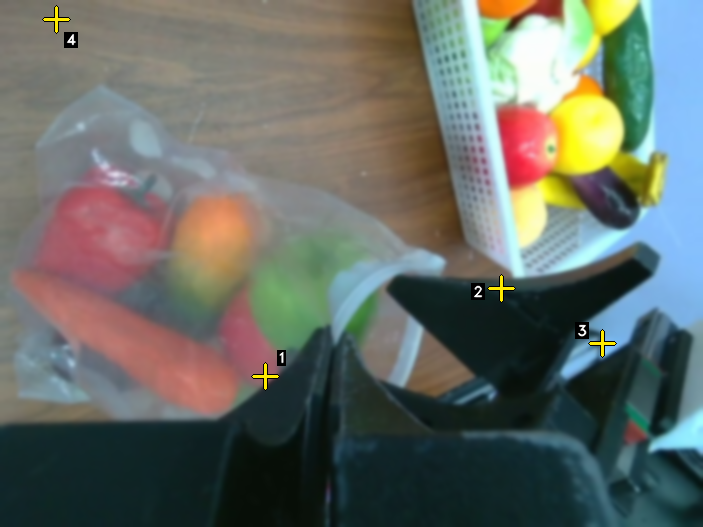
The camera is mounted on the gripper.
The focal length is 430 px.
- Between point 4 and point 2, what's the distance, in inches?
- 12.6 in
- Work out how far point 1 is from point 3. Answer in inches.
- 26.3 in
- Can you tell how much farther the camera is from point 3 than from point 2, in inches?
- 20.5 in
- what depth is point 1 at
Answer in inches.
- 9.6 in
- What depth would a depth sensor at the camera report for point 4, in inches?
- 10.8 in
